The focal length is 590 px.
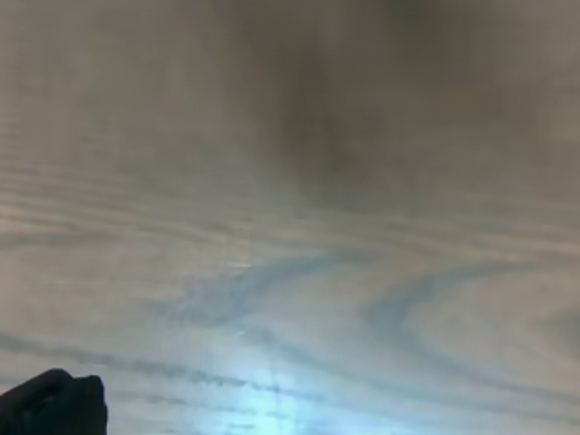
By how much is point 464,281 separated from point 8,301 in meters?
0.256

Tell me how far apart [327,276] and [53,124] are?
17.9 cm

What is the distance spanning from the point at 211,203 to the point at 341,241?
7.7 centimetres

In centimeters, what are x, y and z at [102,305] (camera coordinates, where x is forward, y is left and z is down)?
(34.7, 10.3, 4.9)

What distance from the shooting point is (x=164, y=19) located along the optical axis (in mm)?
354

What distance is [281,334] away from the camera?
338 mm

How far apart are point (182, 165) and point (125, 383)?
4.91 inches

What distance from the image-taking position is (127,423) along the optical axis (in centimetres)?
34.3

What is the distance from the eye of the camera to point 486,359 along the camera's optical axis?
328mm

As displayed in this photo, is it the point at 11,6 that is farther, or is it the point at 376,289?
the point at 11,6

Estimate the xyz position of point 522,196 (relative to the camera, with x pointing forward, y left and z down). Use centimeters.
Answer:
(33.1, -13.7, -1.2)

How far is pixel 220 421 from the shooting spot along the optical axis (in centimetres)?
33.8

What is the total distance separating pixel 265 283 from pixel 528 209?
0.519 feet

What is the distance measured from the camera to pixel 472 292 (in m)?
0.330

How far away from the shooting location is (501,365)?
327 millimetres

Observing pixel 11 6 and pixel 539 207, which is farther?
pixel 11 6

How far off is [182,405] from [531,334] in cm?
20.1

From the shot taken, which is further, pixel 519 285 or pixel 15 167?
pixel 15 167

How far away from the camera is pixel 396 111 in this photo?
13.39 inches

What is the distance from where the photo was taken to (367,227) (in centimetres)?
33.7

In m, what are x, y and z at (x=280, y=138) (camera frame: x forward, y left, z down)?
(0.345, 0.005, -0.046)
